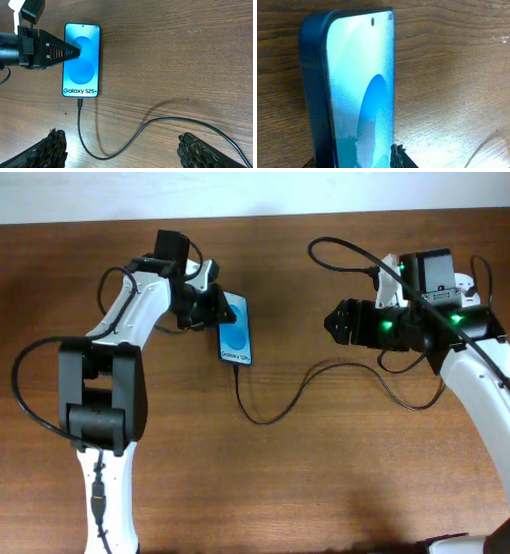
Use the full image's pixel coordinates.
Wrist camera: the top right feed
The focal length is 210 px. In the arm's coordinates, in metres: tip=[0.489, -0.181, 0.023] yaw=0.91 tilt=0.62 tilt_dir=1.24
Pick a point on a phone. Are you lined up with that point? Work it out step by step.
Phone: pixel (353, 97)
Going straight down, the gripper lands at: (364, 158)
Error right in the image ≈ -0.006 m
Error up in the image ≈ 0.031 m
Image right, in the arm's axes = (cos(yaw), sin(yaw)) = (cos(0.91), sin(0.91)) = (0.614, 0.790)
Image up, in the arm's axes = (-sin(yaw), cos(yaw)) = (-0.790, 0.614)
Move = error right · image right + error up · image up = -0.006 · (0.614, 0.790) + 0.031 · (-0.790, 0.614) = (-0.028, 0.014) m
Target = tip + move = (0.489, -0.181) + (-0.028, 0.014) = (0.461, -0.167) m
Length of the move = √((-0.028)² + 0.014²) = 0.031 m
Lined up (within 0.02 m)? 0.031 ≥ 0.02, so no
